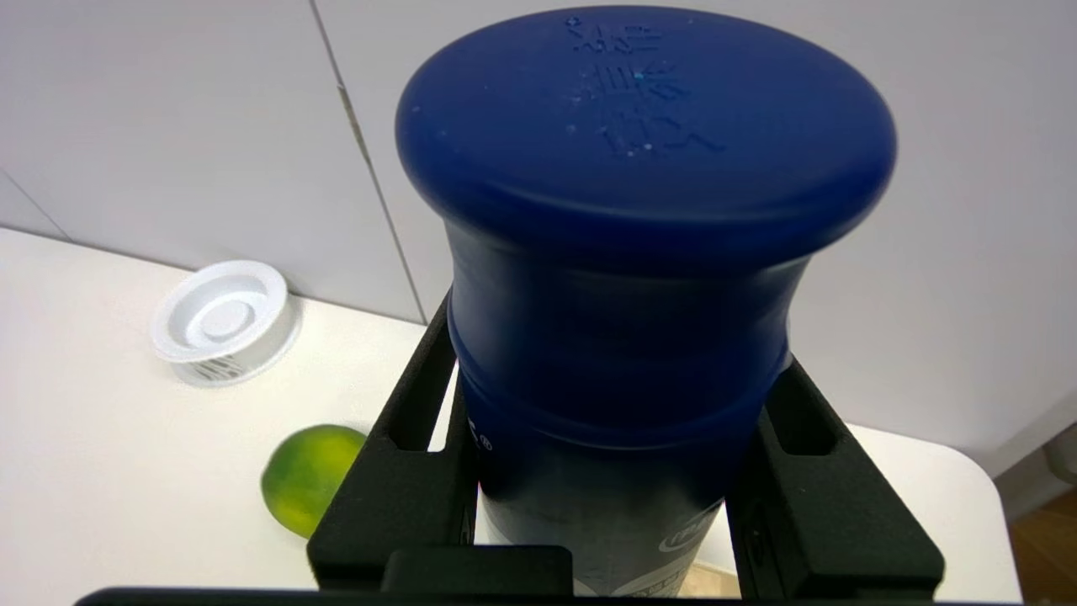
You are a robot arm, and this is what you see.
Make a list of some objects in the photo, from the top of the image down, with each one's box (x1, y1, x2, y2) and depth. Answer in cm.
1. white plastic drain strainer: [151, 261, 300, 386]; 44.3 cm
2. green lime: [261, 424, 366, 539]; 30.6 cm

